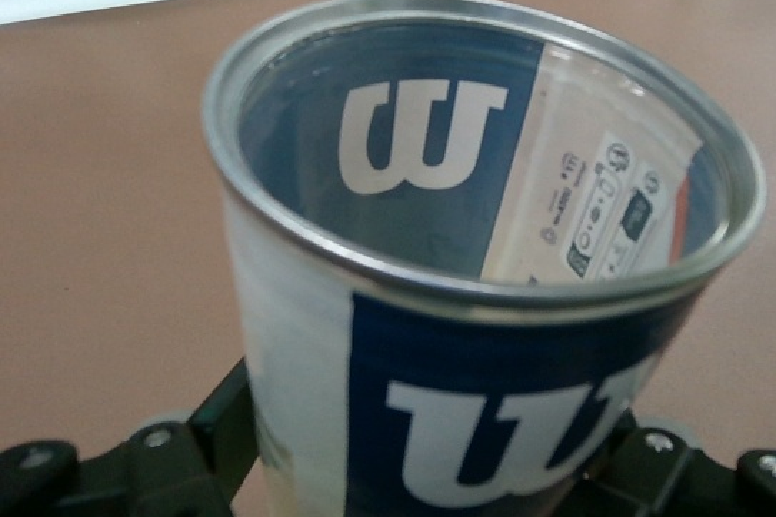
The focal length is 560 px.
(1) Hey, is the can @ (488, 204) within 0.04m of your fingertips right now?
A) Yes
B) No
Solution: B
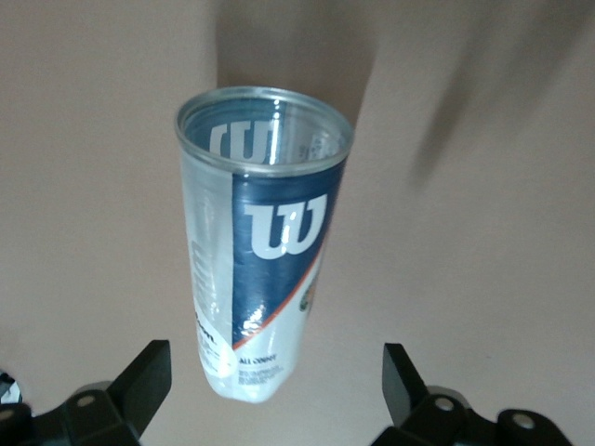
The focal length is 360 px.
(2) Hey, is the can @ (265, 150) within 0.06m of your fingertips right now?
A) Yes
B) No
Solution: B
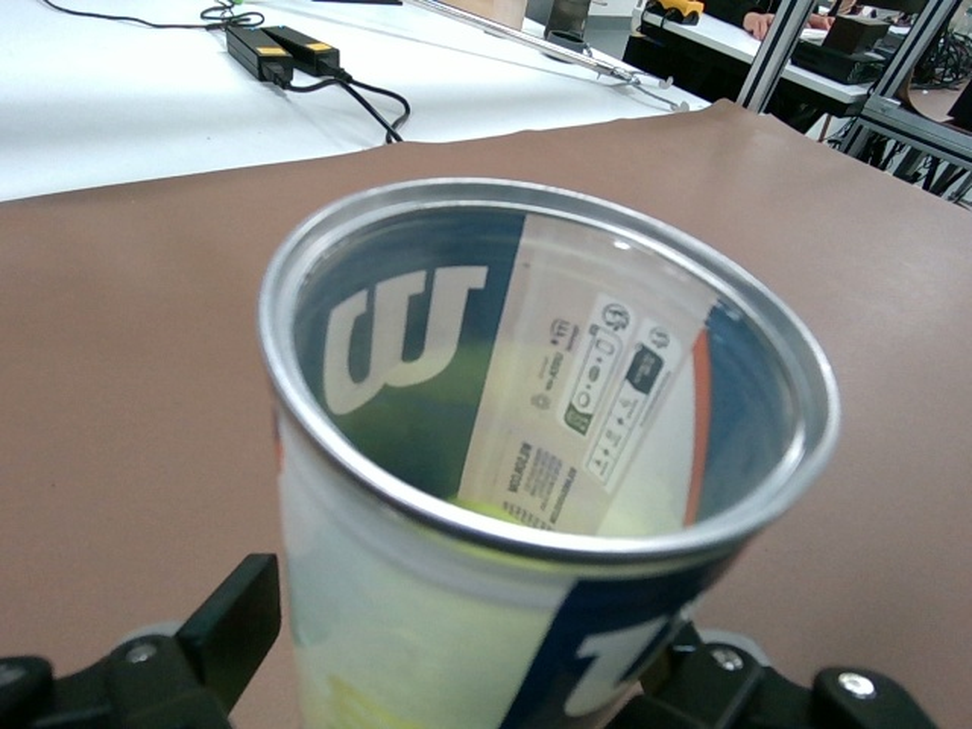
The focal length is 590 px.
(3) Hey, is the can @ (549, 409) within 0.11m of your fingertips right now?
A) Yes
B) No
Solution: A
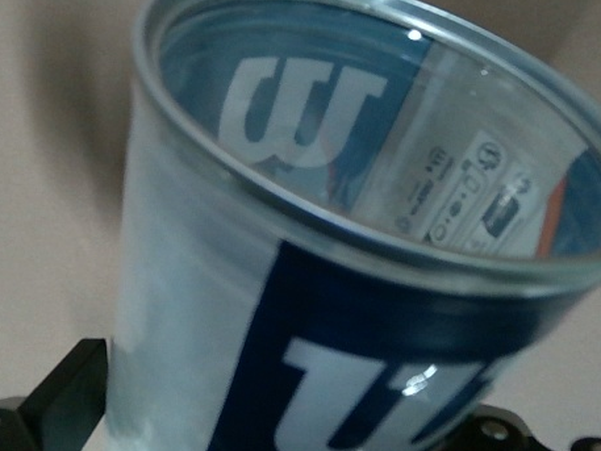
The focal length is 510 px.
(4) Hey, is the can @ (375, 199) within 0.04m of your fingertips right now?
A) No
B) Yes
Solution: A
